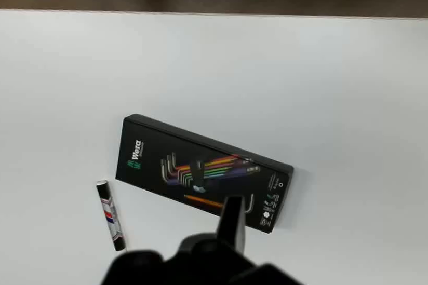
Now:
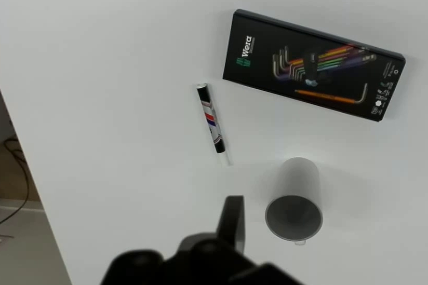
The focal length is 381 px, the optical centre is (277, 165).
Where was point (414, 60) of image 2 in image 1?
[305, 174]
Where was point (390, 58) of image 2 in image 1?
[274, 171]
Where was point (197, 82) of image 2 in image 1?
[97, 179]
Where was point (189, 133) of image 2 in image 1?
[90, 228]
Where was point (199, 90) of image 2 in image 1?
[99, 187]
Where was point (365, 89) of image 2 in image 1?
[252, 200]
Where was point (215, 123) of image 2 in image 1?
[114, 221]
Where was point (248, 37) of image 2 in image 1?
[137, 141]
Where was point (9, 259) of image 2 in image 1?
out of view
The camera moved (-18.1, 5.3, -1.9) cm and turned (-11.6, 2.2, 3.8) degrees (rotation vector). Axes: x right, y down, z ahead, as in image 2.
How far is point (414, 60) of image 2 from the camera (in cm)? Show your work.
Same point in image 1: (305, 174)
Lens distortion: small
Corrected for the turn = (305, 174) rotated by (11.6, -2.2, -3.8) degrees = (289, 95)
Shift in x = 289 - 414 = -125 px
Pixels from centre = 289 - 277 = 12 px
Depth = (focal length × move right - pixels from centre × move ahead) / shift = (381 × (-18.1) - 12 × (-1.9)) / (-125) = (-6896.1 - (-22.8)) / (-125) = -6873.3 / (-125) = 55.0 cm
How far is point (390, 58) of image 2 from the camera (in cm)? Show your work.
Same point in image 1: (274, 171)
Lens distortion: small
Corrected for the turn = (274, 171) rotated by (11.6, -2.2, -3.8) degrees = (257, 94)
Shift in x = 257 - 390 = -133 px
Pixels from centre = 257 - 277 = -20 px
Depth = (focal length × move right - pixels from centre × move ahead) / shift = (381 × (-18.1) - (-20) × (-1.9)) / (-133) = (-6896.1 - 38) / (-133) = -6934.1 / (-133) = 52.1 cm
